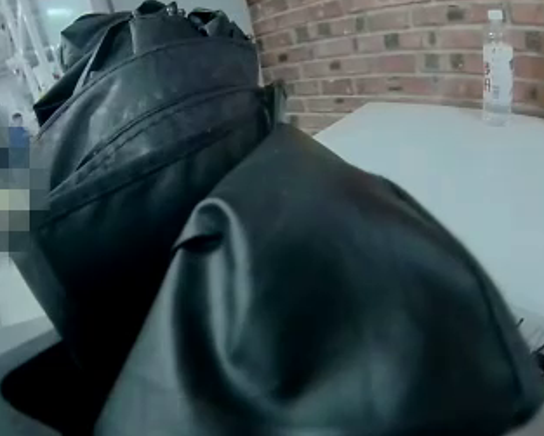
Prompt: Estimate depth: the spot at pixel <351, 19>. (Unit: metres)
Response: 0.653

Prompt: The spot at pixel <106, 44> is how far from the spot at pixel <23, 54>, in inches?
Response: 74.1

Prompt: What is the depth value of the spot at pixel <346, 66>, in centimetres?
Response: 74.7

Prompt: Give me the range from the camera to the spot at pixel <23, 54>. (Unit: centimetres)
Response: 92.0

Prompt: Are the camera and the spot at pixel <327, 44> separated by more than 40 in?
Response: No.

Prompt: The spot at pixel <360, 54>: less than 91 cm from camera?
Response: Yes.

